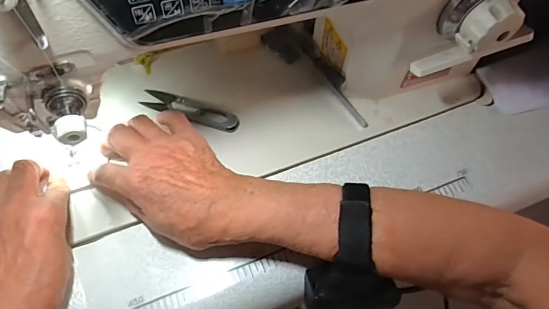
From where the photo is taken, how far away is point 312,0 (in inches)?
10.25

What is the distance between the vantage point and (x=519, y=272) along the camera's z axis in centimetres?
26.6

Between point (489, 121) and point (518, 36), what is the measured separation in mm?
81

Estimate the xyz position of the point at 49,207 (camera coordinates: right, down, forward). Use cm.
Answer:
(-15.9, 3.8, 29.1)

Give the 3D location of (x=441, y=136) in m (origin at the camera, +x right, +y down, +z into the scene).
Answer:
(0.160, -0.017, 0.394)

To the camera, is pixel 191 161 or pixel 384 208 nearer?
pixel 384 208

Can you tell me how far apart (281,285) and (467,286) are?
0.135 meters

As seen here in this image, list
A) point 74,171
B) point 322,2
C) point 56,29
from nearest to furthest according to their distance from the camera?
point 56,29 → point 322,2 → point 74,171

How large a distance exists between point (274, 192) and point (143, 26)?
14.5 centimetres

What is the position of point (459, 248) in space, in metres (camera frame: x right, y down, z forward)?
(0.123, 0.062, 0.274)

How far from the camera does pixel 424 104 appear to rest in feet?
1.348

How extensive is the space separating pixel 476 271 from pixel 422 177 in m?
0.113

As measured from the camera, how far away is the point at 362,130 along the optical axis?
0.397m

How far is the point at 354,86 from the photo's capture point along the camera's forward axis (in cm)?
39.1

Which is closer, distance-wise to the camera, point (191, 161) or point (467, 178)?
point (191, 161)

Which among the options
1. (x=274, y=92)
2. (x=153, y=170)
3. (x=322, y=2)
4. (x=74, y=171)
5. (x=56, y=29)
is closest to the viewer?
(x=56, y=29)

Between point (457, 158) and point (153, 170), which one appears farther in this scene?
point (457, 158)

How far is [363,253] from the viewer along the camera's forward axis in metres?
0.283

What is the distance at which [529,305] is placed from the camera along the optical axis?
26.1 centimetres

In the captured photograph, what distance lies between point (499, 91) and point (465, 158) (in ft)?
0.286

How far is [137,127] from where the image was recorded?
33.9 centimetres

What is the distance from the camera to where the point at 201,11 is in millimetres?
239
